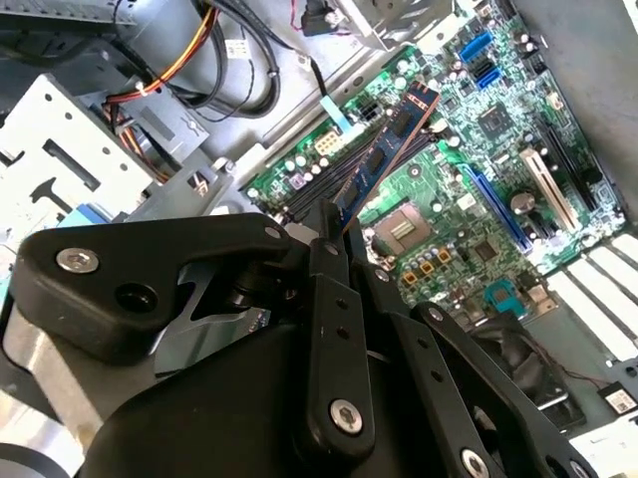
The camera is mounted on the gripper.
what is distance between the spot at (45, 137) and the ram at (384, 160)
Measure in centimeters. 15.3 cm
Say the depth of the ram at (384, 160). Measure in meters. 0.143 m
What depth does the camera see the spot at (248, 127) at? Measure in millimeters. 331 mm
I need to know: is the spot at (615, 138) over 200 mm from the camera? yes
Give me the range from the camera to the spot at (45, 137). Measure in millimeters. 177 mm
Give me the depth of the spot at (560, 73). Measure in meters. 0.282 m
